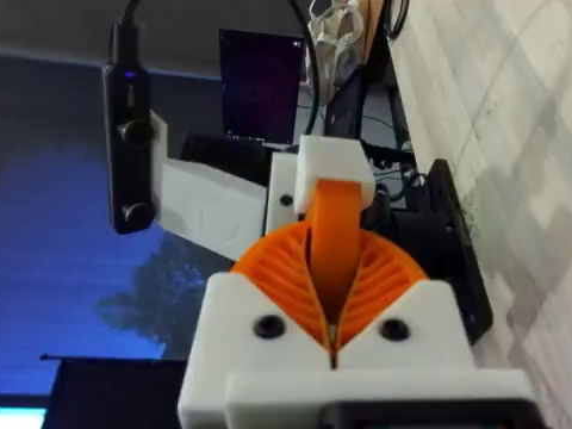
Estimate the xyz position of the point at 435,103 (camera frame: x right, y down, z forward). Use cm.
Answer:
(18.1, -13.5, 51.3)

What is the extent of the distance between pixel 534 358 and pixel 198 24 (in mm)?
2963

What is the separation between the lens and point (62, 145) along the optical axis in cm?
270.9

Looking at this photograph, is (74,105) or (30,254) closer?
(30,254)

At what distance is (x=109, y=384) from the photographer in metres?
1.71

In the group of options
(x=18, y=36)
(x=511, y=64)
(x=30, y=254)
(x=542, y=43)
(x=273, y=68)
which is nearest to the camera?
(x=542, y=43)

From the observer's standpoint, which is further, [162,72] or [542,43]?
[162,72]

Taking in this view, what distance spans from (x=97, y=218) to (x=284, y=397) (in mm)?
2611

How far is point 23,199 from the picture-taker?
2.50 m

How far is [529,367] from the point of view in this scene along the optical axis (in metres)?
0.30

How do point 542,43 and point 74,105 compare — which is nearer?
point 542,43

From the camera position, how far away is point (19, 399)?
2047 mm

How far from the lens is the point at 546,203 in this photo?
295mm

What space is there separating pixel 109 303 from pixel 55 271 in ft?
1.08

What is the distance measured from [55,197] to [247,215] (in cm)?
256.0

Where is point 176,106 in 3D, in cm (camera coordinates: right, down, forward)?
(-73.3, -73.4, 301.7)

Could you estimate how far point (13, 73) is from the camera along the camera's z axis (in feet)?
9.72

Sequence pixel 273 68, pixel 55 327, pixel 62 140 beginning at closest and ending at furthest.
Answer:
1. pixel 273 68
2. pixel 55 327
3. pixel 62 140

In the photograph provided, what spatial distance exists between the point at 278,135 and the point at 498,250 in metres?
1.82

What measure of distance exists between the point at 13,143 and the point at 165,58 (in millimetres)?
1068

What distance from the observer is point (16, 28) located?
115.50 inches

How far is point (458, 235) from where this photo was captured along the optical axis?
0.41 metres

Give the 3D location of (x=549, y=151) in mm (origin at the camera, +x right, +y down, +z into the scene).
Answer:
(188, -45, 295)
